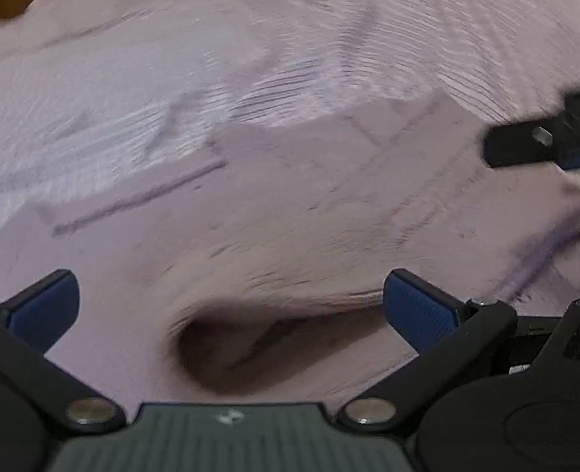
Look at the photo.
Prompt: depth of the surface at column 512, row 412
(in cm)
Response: About 6.3 centimeters.

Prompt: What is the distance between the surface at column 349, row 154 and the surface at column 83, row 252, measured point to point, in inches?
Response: Roughly 7.6 inches.

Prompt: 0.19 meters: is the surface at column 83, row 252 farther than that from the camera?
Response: yep

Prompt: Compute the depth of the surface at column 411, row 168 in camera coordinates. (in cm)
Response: Maybe 30.5 centimeters.

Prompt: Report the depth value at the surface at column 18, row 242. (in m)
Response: Its depth is about 0.303 meters.

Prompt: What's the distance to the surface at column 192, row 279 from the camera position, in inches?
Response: Its depth is about 10.5 inches.

